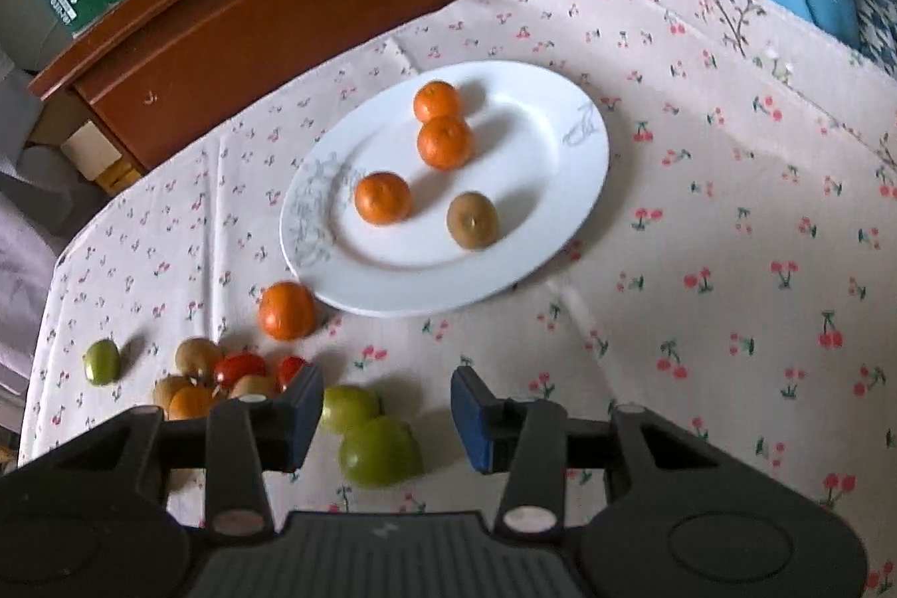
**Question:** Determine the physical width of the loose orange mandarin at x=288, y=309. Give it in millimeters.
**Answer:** I'd estimate 35 mm.

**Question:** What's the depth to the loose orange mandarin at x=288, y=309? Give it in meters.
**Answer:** 0.255 m or so.

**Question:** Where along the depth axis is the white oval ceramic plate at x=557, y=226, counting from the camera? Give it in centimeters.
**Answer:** Approximately 22.5 cm.

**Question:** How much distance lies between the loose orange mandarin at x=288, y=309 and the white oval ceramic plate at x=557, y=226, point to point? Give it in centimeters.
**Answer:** Approximately 14.2 cm.

